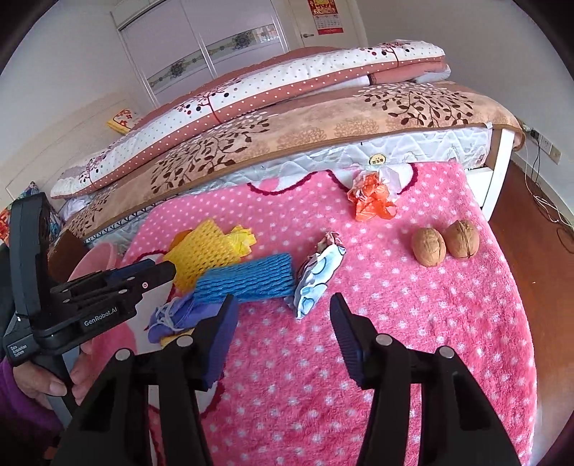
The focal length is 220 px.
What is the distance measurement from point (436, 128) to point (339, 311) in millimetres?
548

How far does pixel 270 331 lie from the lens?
178 millimetres

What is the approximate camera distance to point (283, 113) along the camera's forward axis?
51.0 cm

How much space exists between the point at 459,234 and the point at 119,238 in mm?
820

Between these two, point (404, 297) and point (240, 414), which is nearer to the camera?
point (240, 414)

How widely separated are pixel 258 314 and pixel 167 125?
2.283 ft

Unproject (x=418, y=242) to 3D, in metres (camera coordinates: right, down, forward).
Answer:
(0.116, 0.000, 0.167)

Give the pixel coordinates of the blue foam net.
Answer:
(248, 281)

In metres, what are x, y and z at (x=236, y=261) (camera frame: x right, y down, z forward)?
(-0.051, 0.019, 0.231)

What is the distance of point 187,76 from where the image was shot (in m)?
1.856

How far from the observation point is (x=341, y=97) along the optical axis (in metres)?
0.498

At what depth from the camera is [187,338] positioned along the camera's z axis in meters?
0.074

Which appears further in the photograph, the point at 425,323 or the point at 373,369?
the point at 425,323

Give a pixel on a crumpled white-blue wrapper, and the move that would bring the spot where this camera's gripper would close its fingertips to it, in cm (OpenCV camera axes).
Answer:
(318, 276), offset (2.6, -1.0, 4.7)

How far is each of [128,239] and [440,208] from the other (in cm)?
78.4

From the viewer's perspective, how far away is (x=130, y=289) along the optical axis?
13.0 cm

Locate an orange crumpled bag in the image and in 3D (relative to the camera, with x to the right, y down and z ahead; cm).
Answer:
[373,199], at (8.7, -4.3, 20.4)

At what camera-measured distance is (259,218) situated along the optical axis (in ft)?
0.901

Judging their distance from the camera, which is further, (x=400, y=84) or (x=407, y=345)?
(x=400, y=84)

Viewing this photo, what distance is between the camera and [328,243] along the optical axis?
0.663 feet
